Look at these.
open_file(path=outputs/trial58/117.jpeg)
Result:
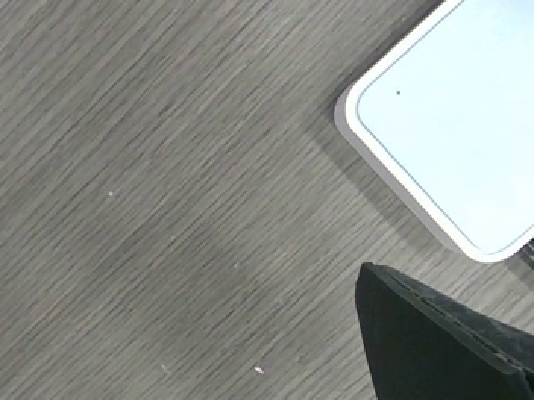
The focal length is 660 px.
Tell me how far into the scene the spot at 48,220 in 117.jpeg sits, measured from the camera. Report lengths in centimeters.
21.8 cm

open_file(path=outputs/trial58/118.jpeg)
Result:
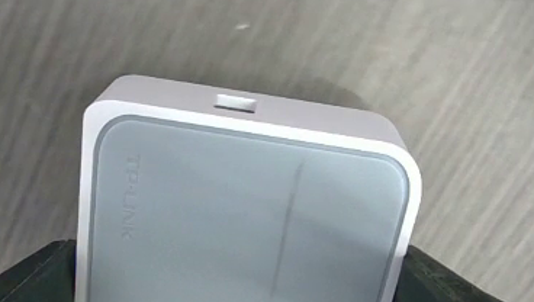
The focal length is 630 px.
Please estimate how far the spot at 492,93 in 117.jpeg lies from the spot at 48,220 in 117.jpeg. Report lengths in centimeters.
14.6 cm

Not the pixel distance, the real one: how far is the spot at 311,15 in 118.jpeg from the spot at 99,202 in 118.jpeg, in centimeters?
6.5 cm

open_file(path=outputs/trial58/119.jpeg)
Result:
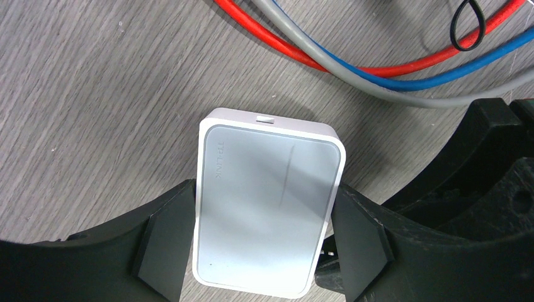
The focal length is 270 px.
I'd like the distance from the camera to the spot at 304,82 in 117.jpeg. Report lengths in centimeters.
22.1 cm

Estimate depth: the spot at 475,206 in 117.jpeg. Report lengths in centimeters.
20.3 cm

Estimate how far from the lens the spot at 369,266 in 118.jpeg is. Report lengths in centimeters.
13.3 cm

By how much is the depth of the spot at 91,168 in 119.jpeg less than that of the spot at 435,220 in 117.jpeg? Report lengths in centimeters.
5.5 cm

